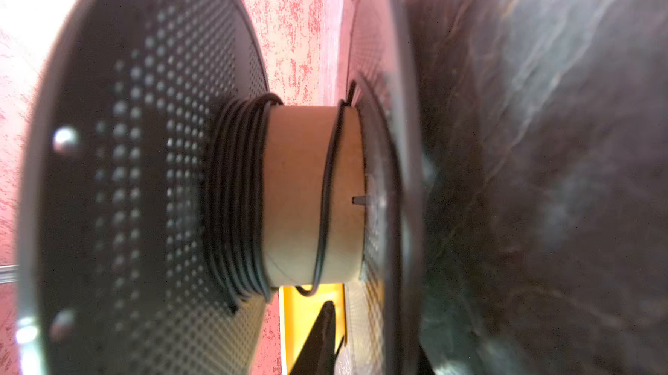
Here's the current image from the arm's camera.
Prompt: Which way is the yellow tray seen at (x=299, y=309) from the fingertips, left or right, and how far (mm)? No need to be exact.
Response: Left by 54 mm

Prompt: how far do I still have to push forward to be even with the yellow tray
(Unit: mm) No need to be exact.
Response: 103 mm

